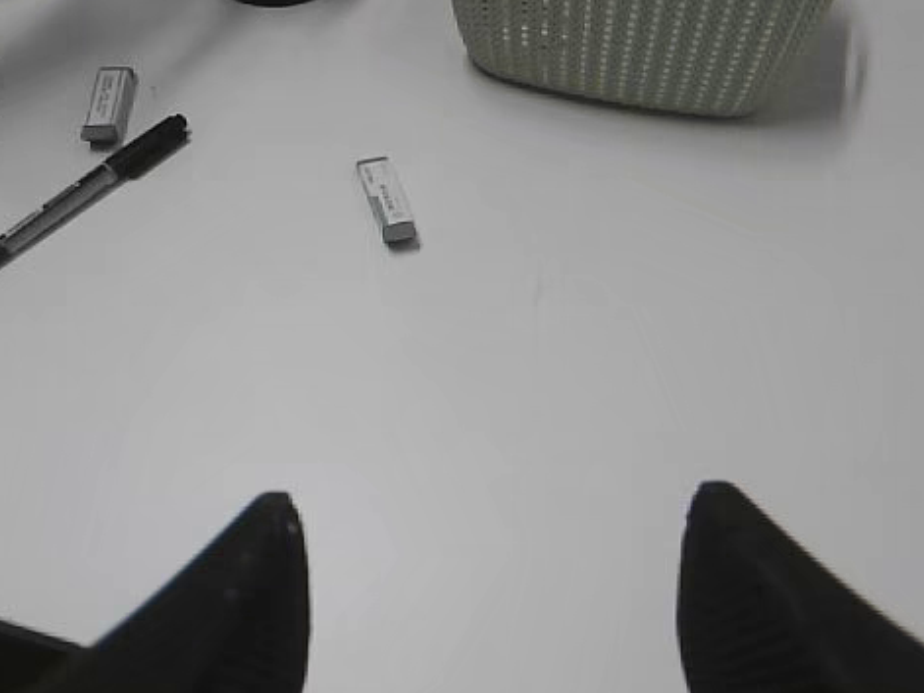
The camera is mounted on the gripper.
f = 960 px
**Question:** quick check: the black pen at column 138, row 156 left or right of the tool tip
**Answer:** Left, no doubt.

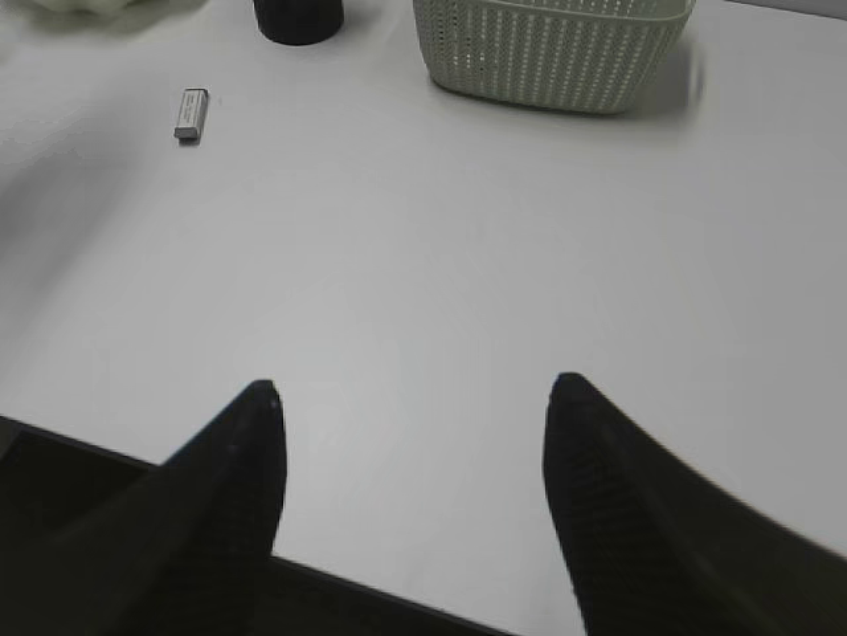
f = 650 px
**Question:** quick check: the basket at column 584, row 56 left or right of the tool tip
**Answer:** Right, no doubt.

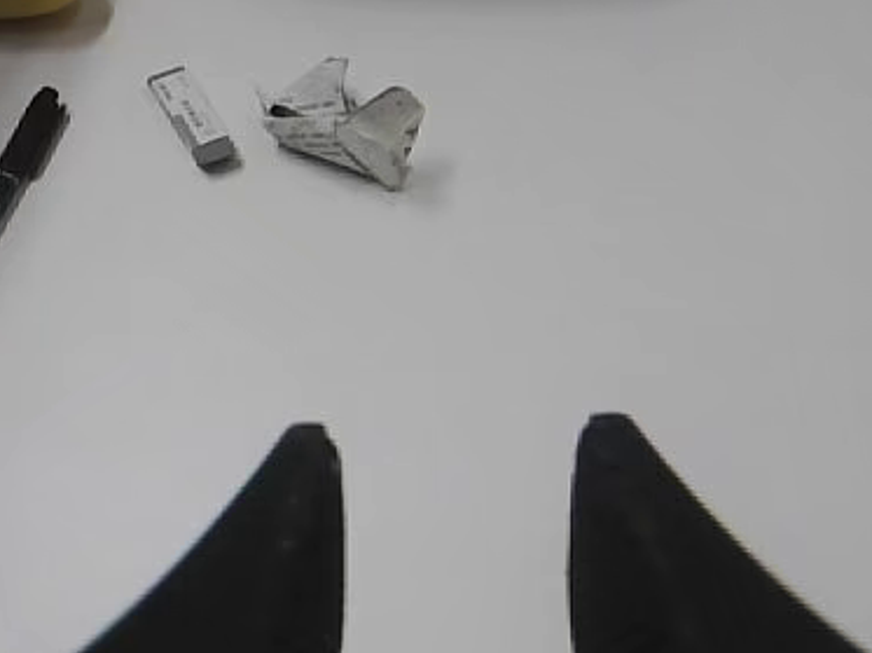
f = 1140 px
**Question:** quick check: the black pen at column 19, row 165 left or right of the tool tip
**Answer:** Left, no doubt.

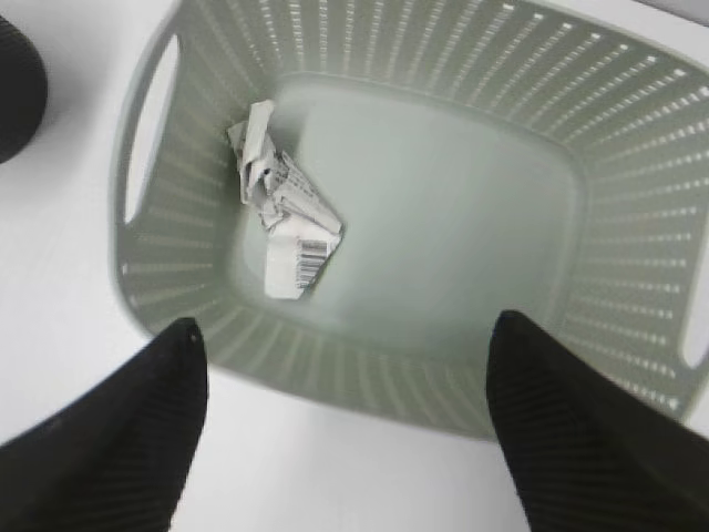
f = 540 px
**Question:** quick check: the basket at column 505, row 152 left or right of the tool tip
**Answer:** Right, no doubt.

